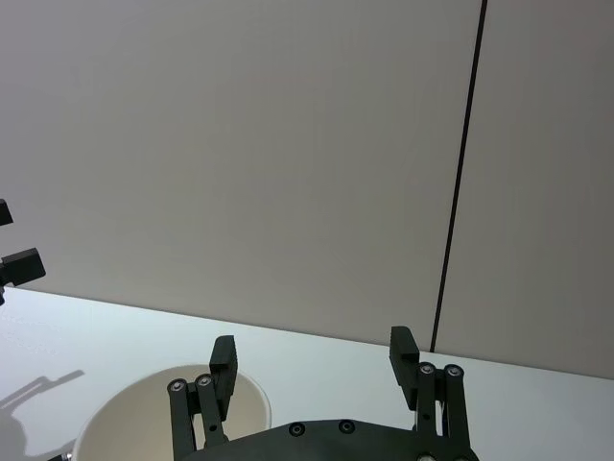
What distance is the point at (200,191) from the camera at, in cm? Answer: 40.9
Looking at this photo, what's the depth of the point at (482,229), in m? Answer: 0.353
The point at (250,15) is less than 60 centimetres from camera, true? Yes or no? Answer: yes
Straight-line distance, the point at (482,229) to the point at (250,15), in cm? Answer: 28.4
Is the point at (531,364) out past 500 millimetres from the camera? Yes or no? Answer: no
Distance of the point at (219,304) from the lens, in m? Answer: 0.464
